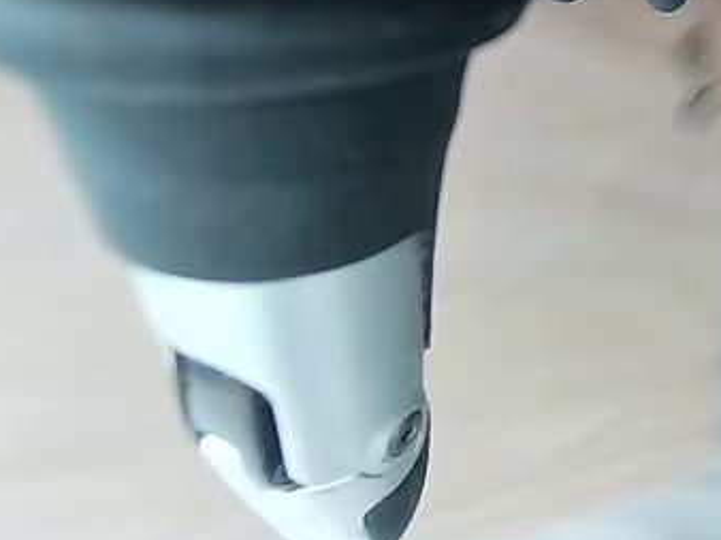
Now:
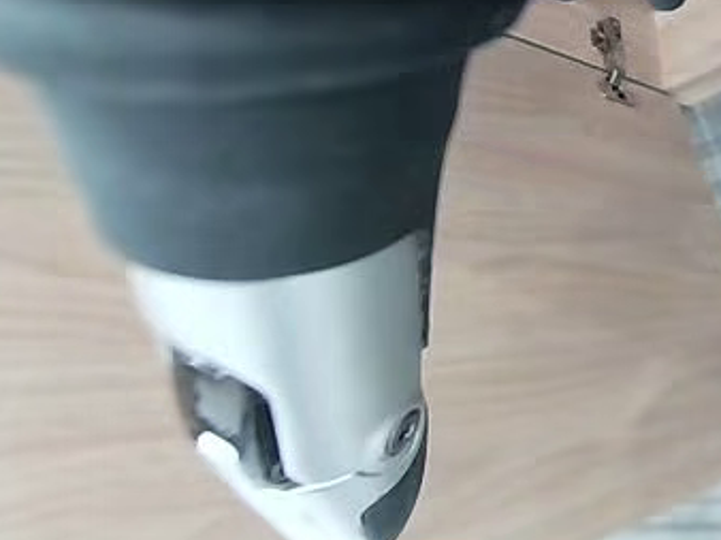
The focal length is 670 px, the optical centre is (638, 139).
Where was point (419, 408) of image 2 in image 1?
on the gripper
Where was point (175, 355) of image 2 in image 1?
on the gripper
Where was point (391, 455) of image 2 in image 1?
on the gripper
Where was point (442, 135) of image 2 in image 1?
on the gripper
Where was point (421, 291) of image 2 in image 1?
on the gripper
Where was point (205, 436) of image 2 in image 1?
on the gripper
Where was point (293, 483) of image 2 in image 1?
on the gripper
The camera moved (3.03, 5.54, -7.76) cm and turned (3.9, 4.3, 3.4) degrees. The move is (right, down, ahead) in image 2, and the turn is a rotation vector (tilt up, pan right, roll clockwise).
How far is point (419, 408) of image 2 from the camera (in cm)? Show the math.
In image 1: it moves with the camera, so can't triangulate
Estimated depth ≈ 7.8 cm
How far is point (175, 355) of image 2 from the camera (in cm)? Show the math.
In image 1: it moves with the camera, so can't triangulate
Estimated depth ≈ 5.9 cm
